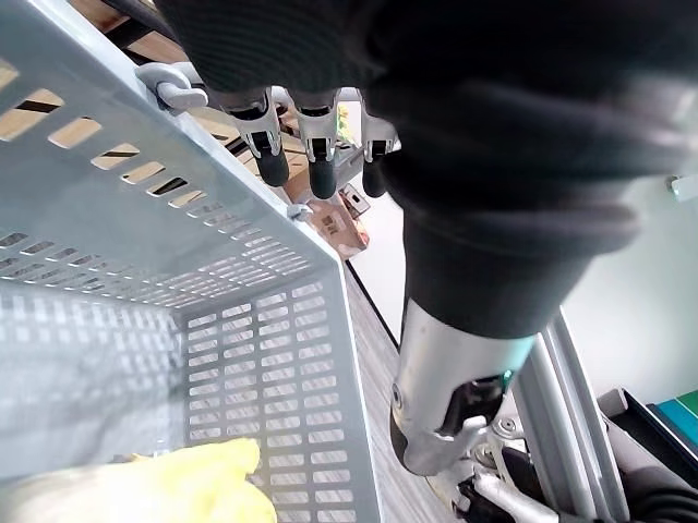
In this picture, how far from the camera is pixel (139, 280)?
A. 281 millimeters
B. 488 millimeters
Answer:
A.
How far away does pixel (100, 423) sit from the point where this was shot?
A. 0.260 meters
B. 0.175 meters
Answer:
A.
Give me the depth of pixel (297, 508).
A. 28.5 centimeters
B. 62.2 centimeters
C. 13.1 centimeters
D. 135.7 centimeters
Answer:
A.
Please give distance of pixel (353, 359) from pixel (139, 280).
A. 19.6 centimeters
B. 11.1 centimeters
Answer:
A.
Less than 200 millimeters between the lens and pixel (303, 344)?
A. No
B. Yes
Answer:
A.
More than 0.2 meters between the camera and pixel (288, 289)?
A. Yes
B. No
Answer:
A.
